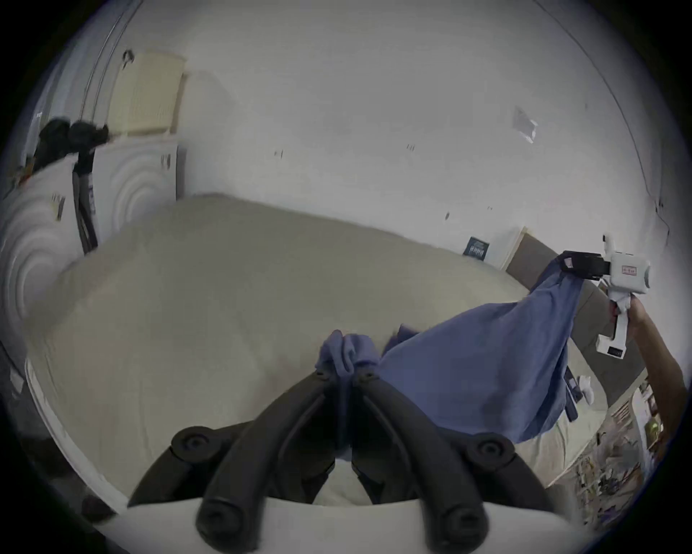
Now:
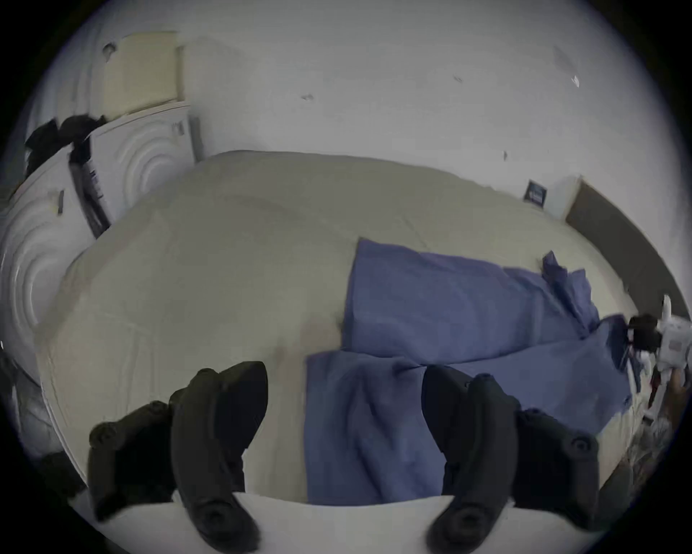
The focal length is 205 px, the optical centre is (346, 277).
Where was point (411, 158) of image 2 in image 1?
[360, 218]
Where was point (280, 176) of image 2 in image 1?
[243, 232]
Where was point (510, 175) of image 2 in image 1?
[452, 232]
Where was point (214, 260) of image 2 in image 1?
[188, 298]
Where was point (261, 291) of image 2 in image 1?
[217, 324]
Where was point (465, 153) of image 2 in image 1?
[410, 215]
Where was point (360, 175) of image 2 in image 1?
[307, 237]
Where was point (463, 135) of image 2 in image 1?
[409, 198]
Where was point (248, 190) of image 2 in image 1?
[216, 243]
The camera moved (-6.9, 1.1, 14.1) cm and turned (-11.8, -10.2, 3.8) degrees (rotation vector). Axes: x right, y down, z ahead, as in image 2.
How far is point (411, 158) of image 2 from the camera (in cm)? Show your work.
Same point in image 1: (360, 218)
Lens distortion: too large to triangulate
Depth by eye ≈ 80.7 cm
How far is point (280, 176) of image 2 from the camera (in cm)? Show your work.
Same point in image 1: (243, 232)
Lens distortion: too large to triangulate
Depth by eye ≈ 49.2 cm
